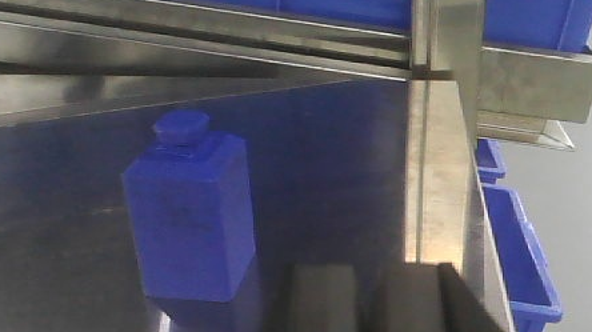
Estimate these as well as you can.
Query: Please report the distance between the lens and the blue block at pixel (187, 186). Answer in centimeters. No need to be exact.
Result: 29
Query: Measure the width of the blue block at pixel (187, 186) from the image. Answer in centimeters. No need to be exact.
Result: 6
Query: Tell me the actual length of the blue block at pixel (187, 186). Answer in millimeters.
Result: 92
